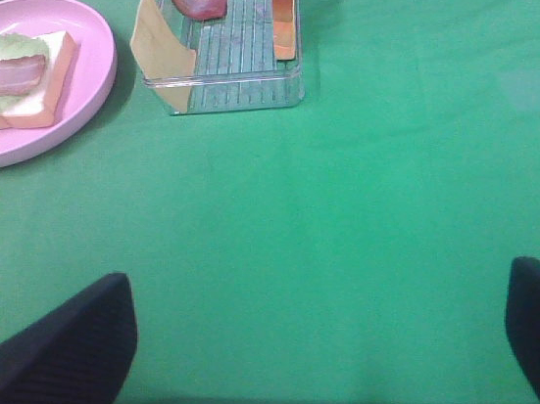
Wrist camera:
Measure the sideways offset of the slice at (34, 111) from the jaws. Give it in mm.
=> left: 229 millimeters
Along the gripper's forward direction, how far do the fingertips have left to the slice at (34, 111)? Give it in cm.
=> 31.4 centimeters
